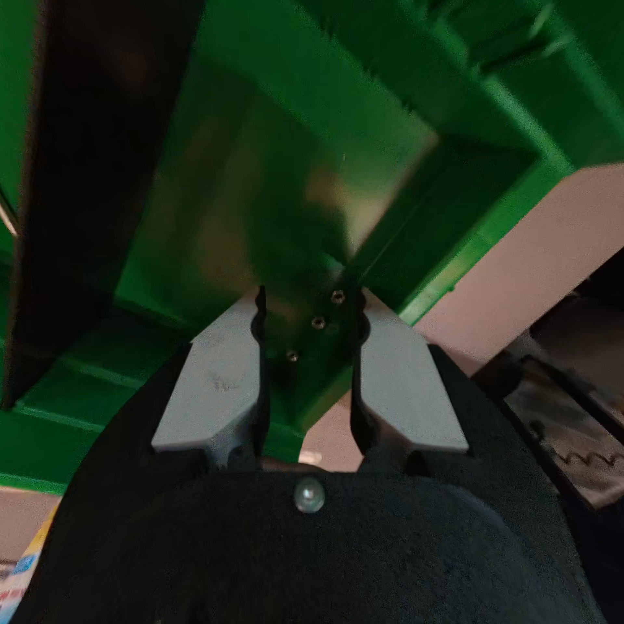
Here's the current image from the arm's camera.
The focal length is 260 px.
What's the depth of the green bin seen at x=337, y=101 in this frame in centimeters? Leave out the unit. 12.4
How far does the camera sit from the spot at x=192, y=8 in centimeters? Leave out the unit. 9.7
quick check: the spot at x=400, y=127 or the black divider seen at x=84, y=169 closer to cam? black divider seen at x=84, y=169
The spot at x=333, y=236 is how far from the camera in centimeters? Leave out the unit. 15.8
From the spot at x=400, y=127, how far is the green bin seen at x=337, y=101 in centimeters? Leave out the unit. 3.3
